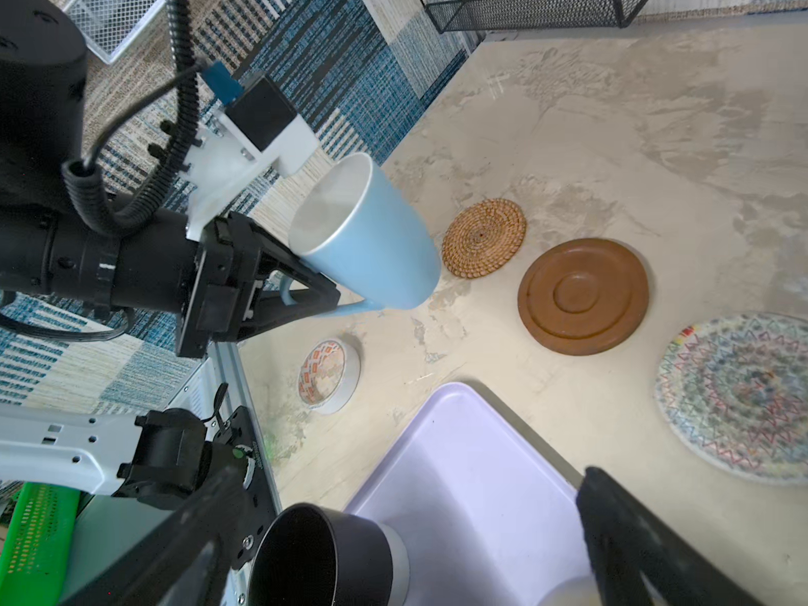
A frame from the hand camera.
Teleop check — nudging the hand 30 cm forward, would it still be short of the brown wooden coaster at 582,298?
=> no
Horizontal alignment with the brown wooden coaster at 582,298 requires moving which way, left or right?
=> right
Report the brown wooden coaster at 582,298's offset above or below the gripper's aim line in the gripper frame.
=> down by 5.6 cm
